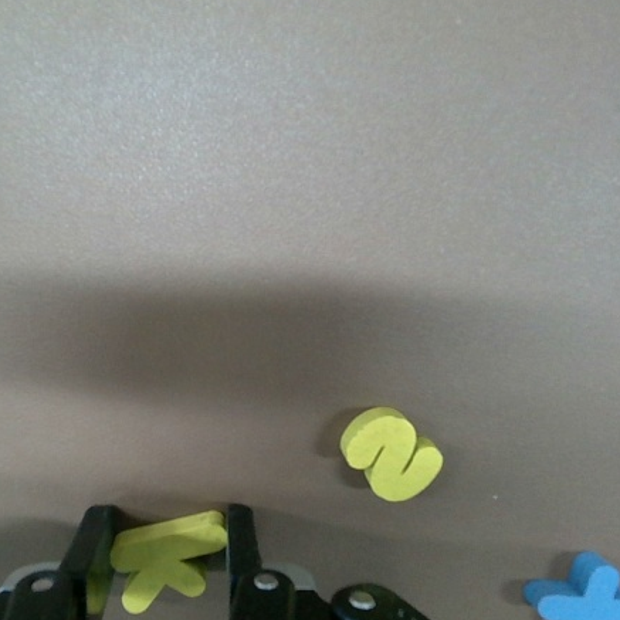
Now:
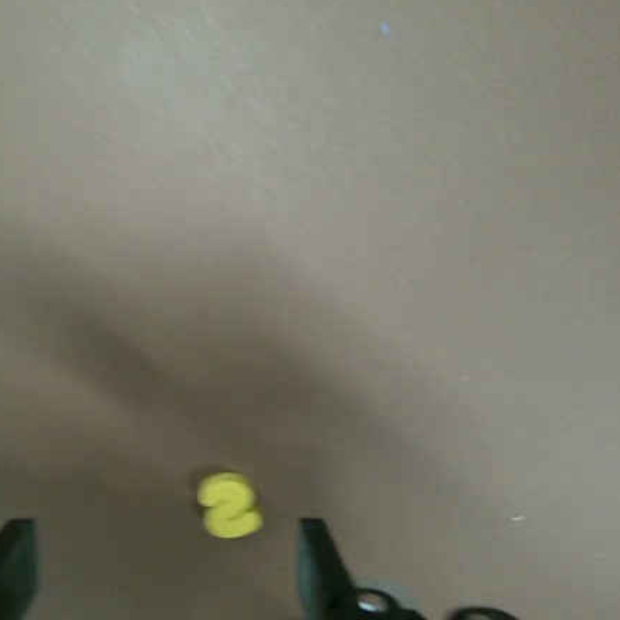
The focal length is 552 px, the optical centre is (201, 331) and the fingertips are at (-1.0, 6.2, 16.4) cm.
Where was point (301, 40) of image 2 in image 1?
out of view
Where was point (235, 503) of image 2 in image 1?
[394, 446]
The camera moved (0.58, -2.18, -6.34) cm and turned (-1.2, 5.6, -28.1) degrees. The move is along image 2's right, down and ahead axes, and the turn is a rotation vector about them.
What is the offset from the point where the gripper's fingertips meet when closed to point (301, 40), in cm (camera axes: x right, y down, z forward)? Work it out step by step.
In image 1: out of view, so can't triangulate
Depth ≈ 18.3 cm
Right of the camera = (x - centre x) · depth / focal length = (301 - 201) · 18.3 / 552 = 3.3 cm
Down from the camera = (y - centre y) · depth / focal length = (40 - 331) · 18.3 / 552 = -9.6 cm
From the fingertips = (right, down, depth) - fingertips = (3.3, -9.6, 18.3) - (-1.0, 6.2, 16.4) = (4.3, -15.8, 1.9) cm
Between the fingers? no
